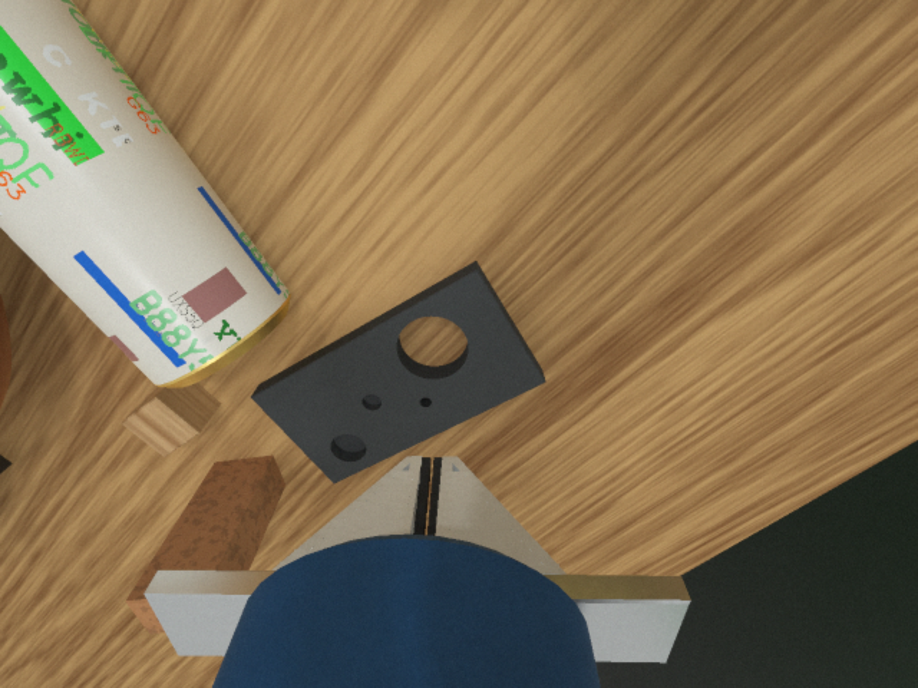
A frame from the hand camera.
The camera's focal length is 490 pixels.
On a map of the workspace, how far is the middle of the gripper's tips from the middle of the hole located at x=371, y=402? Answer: 4 cm
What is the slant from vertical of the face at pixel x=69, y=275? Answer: 73 degrees
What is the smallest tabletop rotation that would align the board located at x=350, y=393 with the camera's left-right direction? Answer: 31 degrees
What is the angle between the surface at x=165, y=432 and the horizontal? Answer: 0 degrees
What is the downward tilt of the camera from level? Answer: 62 degrees
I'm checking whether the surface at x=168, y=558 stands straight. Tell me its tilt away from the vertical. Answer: 0 degrees
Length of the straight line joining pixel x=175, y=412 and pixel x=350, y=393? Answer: 7 cm
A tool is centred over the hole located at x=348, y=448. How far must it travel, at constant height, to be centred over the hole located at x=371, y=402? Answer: 3 cm
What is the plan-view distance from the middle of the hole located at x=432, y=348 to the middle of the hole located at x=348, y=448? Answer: 6 cm
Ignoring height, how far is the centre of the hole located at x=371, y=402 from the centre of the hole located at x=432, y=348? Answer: 4 cm
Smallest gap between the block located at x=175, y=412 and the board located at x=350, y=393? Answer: 2 cm
